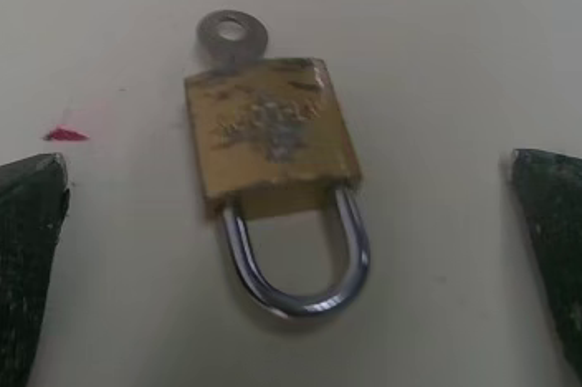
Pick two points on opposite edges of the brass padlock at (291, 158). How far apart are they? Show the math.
True size ~ 2.3 cm
Endpoints: (200, 177), (351, 146)
Size in the image = sqrt((351 - 200)**2 + (177 - 146)**2) = 154 px
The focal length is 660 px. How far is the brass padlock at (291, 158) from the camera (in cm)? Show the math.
Depth = focal length * true size / size in the image = 660 * 2.3 / 154 = 9.9 cm
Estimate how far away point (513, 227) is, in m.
0.103
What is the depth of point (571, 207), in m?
0.084
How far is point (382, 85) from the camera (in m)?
0.117
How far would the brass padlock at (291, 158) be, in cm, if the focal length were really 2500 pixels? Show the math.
Depth = focal length * true size / size in the image = 2500 * 2.3 / 154 = 37.3 cm
